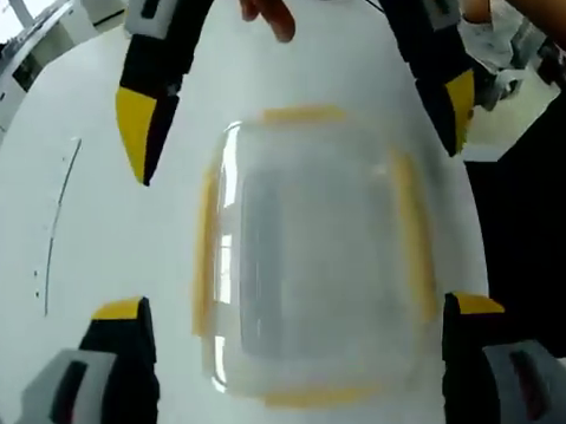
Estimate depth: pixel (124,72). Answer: About 7.1 cm.
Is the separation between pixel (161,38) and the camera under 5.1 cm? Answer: No.
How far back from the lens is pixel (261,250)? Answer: About 23.3 cm.
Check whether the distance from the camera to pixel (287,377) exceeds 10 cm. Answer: Yes.
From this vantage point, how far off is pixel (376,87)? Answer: About 28.6 cm.
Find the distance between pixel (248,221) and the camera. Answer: About 24.3 cm.
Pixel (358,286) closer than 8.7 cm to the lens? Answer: No.
